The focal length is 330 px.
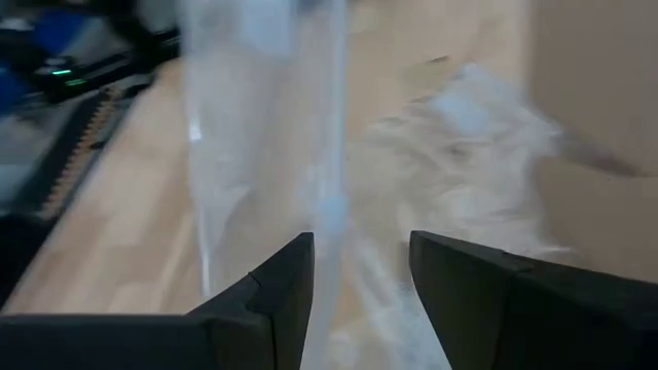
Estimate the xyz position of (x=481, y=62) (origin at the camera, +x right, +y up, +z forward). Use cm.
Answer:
(11.0, 9.1, 24.1)

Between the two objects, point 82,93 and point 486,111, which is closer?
point 486,111

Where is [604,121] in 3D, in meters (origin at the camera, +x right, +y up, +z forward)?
(0.150, 0.036, 0.180)

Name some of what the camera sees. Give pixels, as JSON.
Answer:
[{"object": "film", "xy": [327, 206]}]

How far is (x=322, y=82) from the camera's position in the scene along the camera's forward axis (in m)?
0.31

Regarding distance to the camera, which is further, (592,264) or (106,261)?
(106,261)

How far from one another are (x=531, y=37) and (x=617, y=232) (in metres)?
0.15

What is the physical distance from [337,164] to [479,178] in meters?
0.10

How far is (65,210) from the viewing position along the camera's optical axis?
357mm

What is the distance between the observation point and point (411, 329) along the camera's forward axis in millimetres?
159

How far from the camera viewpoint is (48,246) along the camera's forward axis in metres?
0.33

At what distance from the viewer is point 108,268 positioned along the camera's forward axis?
0.27 m

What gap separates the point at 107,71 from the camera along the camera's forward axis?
0.51m

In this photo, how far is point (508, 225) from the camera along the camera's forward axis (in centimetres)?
16.9

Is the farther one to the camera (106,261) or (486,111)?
(106,261)

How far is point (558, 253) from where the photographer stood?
15.3 centimetres

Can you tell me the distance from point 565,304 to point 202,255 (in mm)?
235

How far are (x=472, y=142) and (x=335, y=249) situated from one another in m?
0.11
